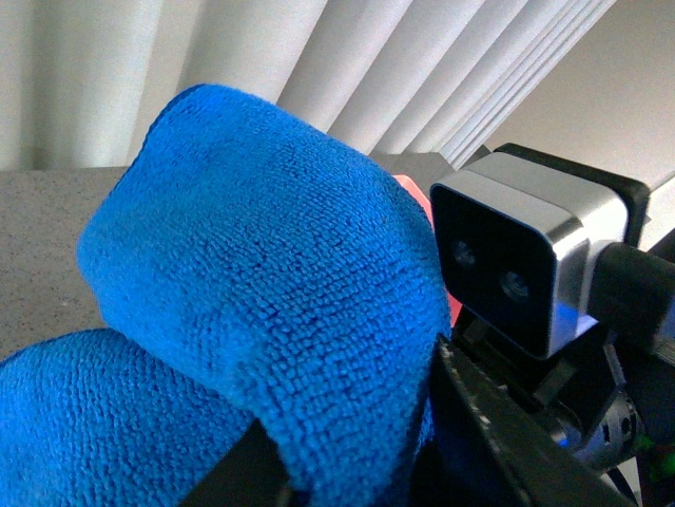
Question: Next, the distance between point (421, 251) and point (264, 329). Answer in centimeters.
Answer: 4 centimetres

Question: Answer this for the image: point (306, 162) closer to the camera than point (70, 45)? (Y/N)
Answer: Y

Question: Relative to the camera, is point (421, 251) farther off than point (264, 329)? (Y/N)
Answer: Y

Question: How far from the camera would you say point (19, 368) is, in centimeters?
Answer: 11 centimetres

